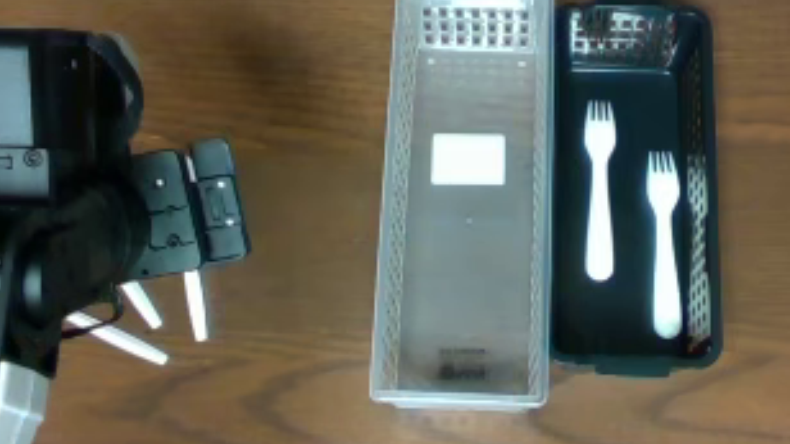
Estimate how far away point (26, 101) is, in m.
0.481
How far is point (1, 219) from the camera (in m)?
0.441
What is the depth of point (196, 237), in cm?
61.2
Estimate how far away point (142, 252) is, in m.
0.612
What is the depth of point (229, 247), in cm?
63.2
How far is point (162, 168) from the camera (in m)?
0.607
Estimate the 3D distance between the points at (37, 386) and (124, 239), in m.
0.129
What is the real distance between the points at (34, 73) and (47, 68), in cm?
1.4
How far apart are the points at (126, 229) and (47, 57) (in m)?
0.107
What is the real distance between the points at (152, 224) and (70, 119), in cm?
11.2
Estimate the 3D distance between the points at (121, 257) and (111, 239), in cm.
2.4
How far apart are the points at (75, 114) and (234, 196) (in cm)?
12.9
